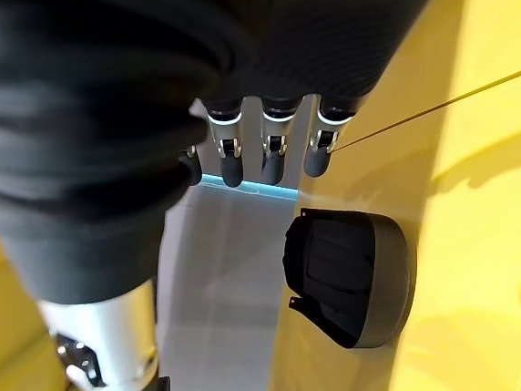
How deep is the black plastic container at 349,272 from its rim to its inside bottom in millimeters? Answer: 35 mm
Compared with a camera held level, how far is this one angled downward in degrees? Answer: 13 deg
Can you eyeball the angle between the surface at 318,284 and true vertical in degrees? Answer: 84 deg
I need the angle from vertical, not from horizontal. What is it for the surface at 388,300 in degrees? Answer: 2 deg
